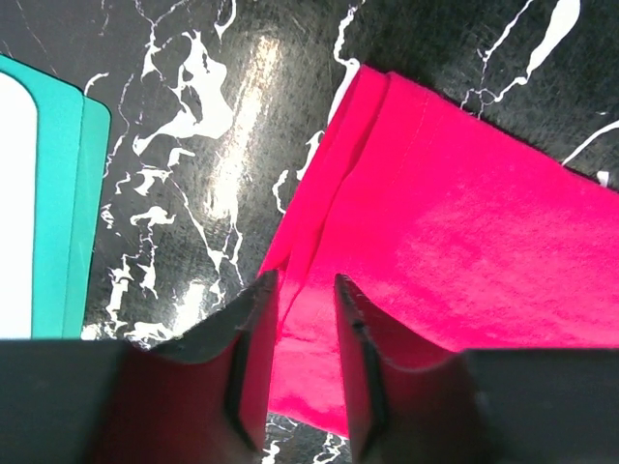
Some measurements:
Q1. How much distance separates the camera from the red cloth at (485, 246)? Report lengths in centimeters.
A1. Relative to the camera, the red cloth sits at a depth of 16.8 centimeters.

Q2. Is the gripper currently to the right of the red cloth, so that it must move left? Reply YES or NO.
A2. NO

